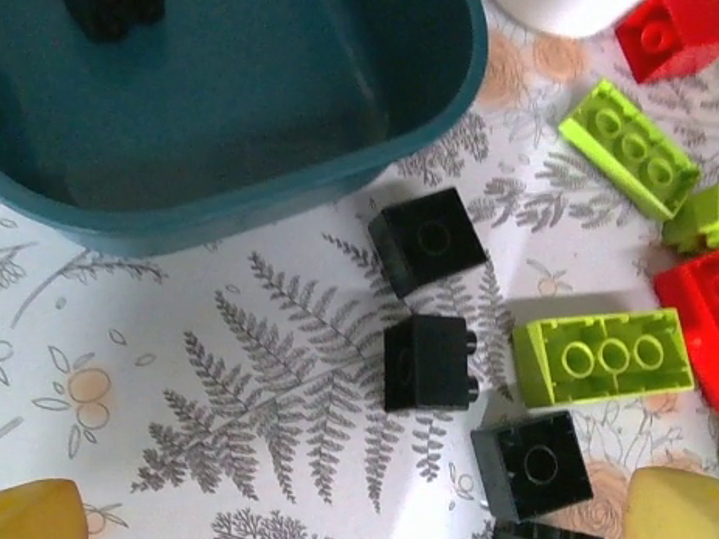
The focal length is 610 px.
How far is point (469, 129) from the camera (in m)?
0.263
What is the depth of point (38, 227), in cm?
20.9
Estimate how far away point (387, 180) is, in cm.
24.7
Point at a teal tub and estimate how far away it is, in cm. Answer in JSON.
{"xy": [306, 143], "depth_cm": 23.7}
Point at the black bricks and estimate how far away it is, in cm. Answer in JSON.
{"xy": [432, 362], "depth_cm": 19.8}
